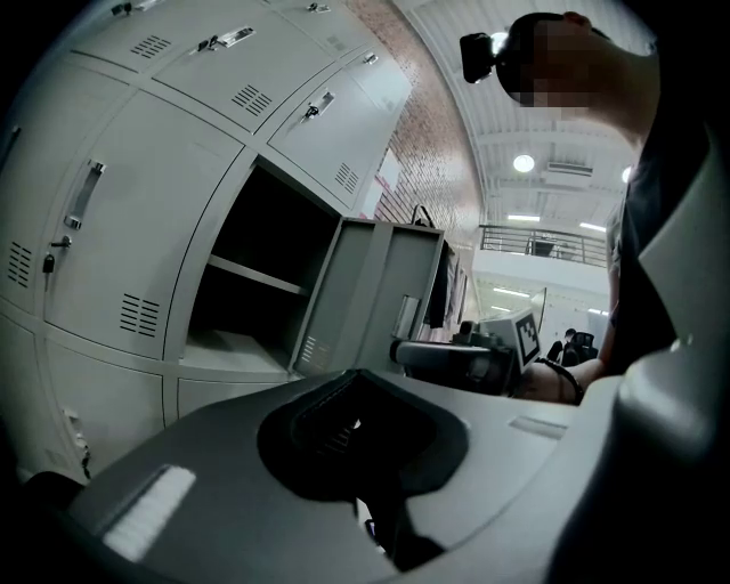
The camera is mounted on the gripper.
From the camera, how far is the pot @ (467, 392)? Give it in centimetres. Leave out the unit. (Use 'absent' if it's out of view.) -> absent
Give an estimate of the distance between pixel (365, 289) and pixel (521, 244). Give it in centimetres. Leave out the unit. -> 489.1
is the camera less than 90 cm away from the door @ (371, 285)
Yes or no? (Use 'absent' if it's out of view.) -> yes
